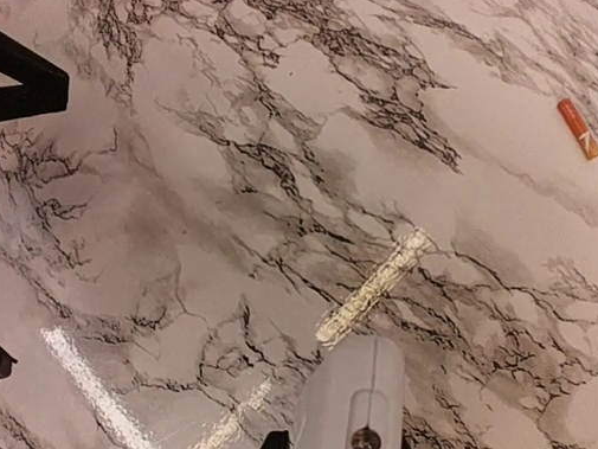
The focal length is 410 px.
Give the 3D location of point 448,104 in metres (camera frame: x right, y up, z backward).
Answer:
(0.088, 0.072, -0.225)

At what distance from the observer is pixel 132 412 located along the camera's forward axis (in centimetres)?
17.5

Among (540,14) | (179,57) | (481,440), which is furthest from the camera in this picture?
(540,14)

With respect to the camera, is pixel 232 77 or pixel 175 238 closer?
pixel 175 238

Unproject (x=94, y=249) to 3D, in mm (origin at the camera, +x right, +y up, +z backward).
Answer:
(-109, -12, -199)

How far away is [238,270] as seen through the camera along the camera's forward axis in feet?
0.64

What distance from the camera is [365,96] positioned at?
0.739 ft

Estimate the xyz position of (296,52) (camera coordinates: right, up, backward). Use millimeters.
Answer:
(-2, 104, -234)

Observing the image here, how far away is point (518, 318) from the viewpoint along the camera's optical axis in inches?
7.45

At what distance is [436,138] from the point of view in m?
0.22

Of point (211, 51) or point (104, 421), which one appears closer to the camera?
point (104, 421)

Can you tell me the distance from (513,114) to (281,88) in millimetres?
144

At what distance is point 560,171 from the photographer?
214 millimetres

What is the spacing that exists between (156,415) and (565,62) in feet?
1.14

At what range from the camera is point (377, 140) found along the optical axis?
0.712 ft

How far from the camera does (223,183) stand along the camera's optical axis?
20.9 cm

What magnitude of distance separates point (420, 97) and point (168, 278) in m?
0.17

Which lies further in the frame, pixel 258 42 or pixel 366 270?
pixel 258 42

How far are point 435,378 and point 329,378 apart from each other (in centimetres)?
13.5

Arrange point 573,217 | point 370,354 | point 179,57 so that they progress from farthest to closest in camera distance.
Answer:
point 179,57 → point 573,217 → point 370,354

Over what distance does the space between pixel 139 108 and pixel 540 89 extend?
0.844 ft

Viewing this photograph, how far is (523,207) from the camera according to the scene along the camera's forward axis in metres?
0.21

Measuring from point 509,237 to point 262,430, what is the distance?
16.2 cm
